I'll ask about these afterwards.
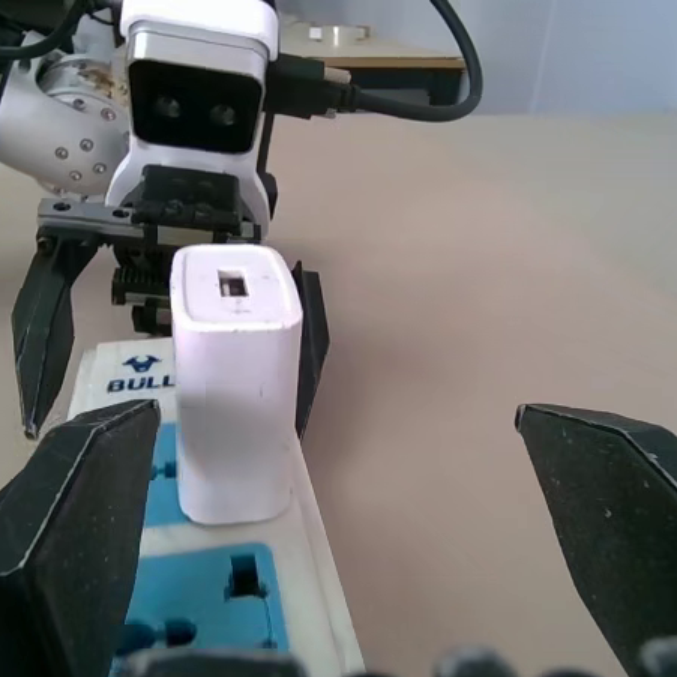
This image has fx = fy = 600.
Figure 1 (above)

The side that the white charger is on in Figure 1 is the left.
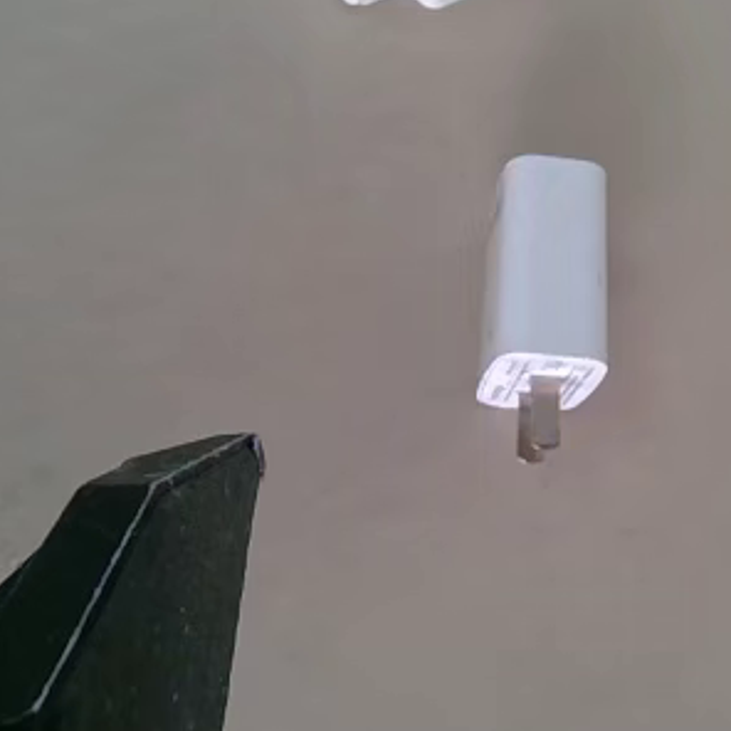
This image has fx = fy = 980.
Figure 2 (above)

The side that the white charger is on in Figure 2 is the right.
